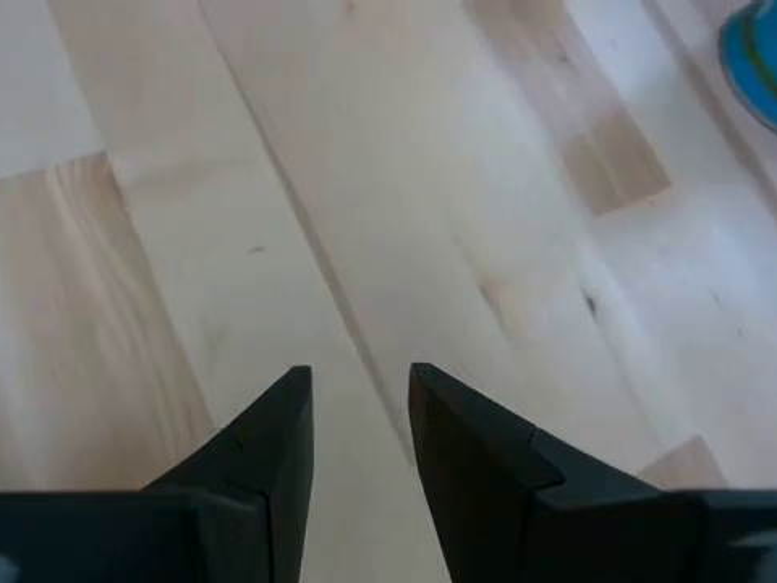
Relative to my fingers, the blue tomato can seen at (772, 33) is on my right.
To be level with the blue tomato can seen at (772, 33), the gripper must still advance 4.5 inches.
